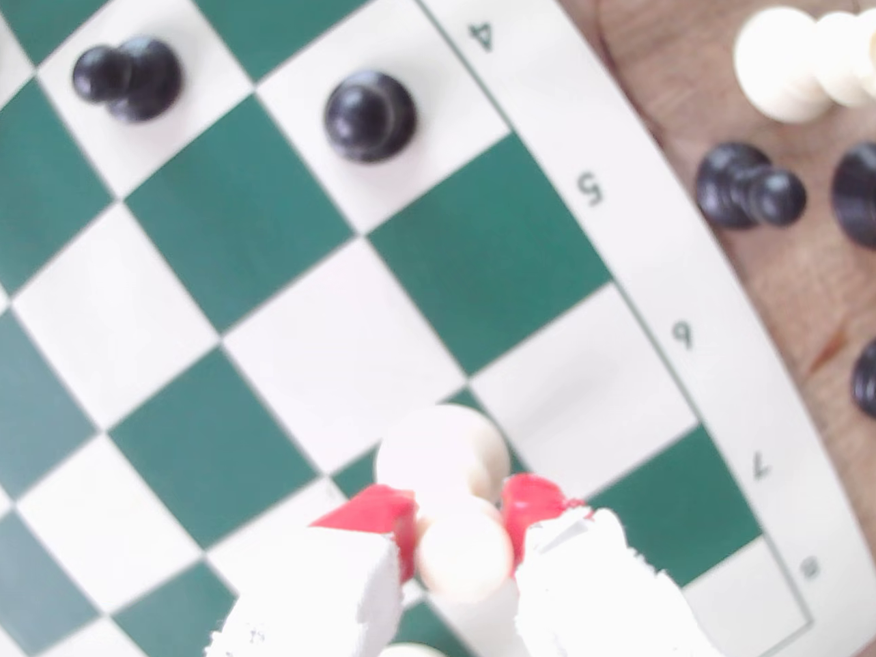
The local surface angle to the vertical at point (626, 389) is 90 deg.
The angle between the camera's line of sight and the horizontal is 76 deg.
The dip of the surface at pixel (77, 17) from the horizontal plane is 0 deg.
